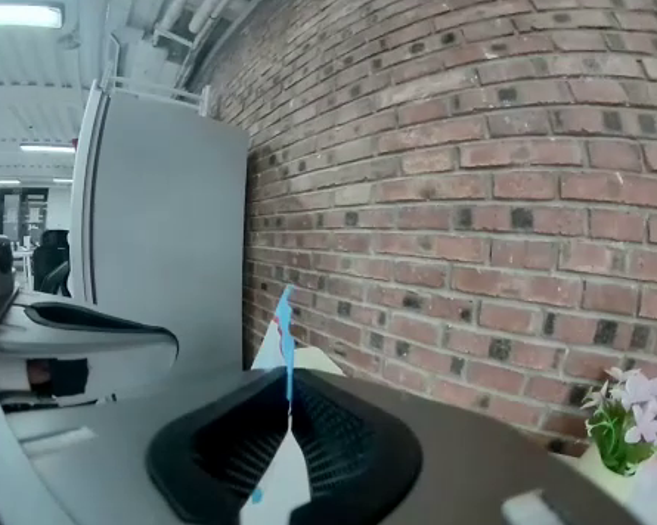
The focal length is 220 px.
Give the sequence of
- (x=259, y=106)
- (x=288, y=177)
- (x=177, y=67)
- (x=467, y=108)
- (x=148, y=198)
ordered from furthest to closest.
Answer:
1. (x=177, y=67)
2. (x=259, y=106)
3. (x=288, y=177)
4. (x=148, y=198)
5. (x=467, y=108)

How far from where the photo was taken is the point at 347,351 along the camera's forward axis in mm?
567

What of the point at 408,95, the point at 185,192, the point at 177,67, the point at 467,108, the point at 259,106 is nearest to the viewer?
the point at 467,108

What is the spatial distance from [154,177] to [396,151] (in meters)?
0.63

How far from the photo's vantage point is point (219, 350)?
0.71m

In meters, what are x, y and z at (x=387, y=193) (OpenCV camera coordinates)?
(0.133, -0.150, 0.483)

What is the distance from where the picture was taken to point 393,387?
1.590 feet

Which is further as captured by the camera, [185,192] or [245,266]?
[245,266]

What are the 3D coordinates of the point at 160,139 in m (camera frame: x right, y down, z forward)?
(-0.466, -0.357, 0.475)

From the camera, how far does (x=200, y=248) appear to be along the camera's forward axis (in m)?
0.62

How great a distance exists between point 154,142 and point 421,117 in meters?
0.69

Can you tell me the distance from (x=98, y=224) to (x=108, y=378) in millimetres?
582

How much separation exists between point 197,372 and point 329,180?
0.75 metres

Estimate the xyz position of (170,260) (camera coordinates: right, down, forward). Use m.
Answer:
(-0.456, -0.005, 0.550)

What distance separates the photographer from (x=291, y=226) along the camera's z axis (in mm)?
681

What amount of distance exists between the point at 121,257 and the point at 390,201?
0.69m

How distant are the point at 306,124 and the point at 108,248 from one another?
669 mm

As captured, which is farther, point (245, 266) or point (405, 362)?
point (245, 266)

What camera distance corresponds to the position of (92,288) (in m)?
0.38

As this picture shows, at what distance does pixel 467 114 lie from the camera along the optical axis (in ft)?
1.18

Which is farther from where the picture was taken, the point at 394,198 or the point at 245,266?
the point at 245,266

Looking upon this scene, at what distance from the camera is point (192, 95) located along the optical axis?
0.92 meters

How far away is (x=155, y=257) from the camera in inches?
20.29
